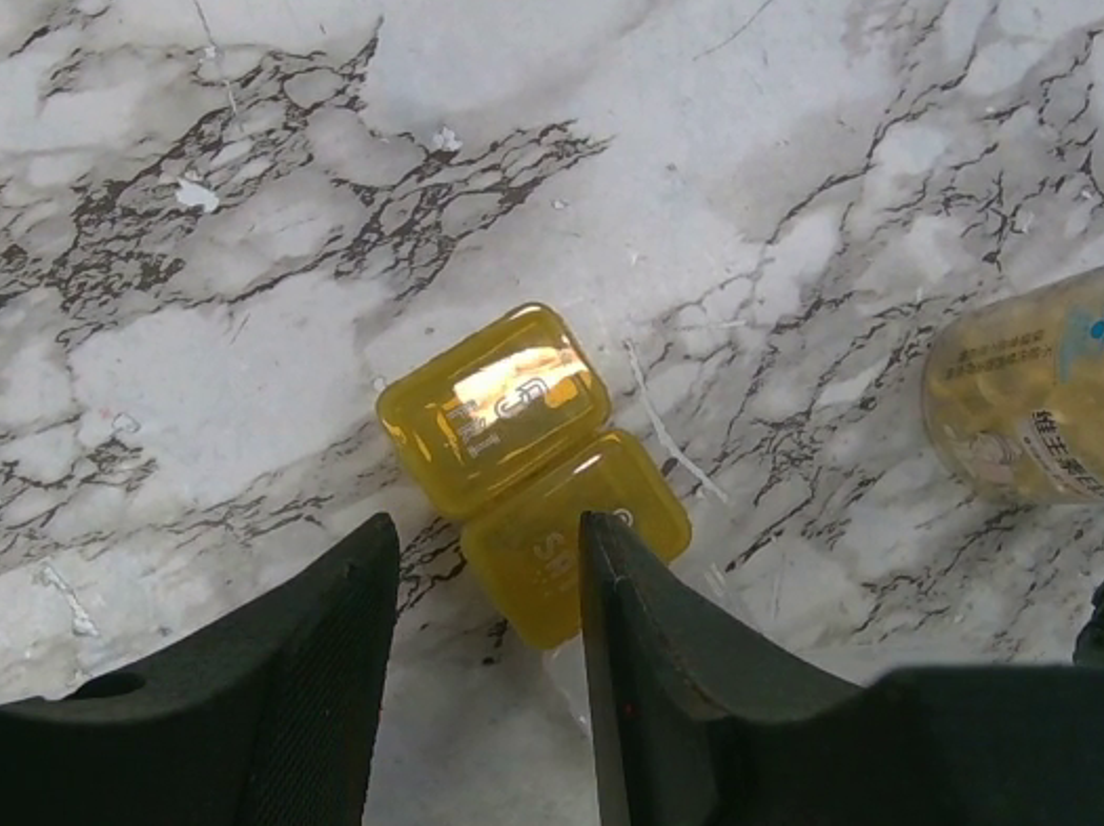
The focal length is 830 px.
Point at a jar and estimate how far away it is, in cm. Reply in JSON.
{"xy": [1069, 398], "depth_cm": 15.9}
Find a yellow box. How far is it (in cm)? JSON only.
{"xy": [491, 408], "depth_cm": 15.1}
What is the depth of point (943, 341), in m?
0.200
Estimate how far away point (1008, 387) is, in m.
0.173
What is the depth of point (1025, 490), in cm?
18.5
